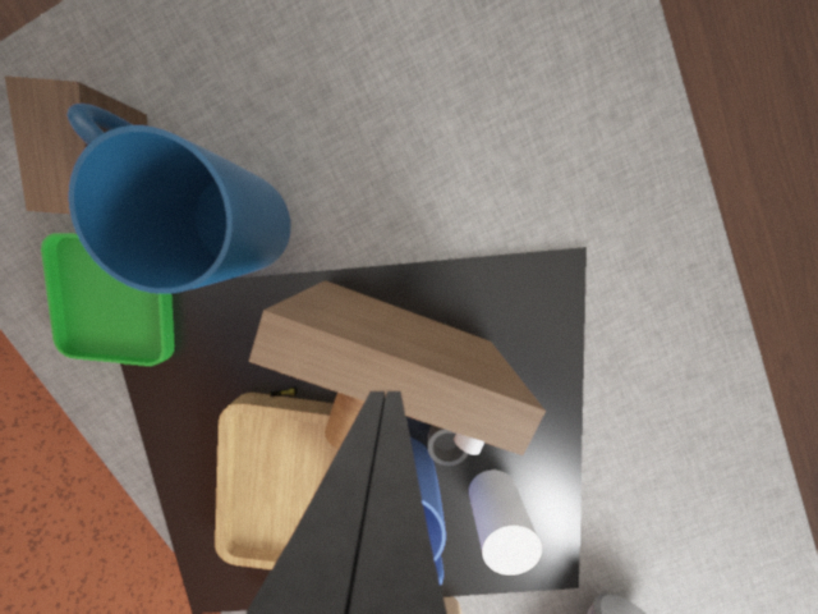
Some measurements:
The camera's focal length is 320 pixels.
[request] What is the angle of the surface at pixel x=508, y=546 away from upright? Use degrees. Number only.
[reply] 90
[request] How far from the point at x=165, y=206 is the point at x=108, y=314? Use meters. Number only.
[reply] 0.116
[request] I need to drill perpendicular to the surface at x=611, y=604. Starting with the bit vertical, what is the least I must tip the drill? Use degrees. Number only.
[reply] 90
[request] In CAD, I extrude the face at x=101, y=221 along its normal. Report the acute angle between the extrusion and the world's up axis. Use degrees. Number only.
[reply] 89
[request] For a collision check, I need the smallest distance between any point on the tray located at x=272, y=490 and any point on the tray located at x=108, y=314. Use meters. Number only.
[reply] 0.064
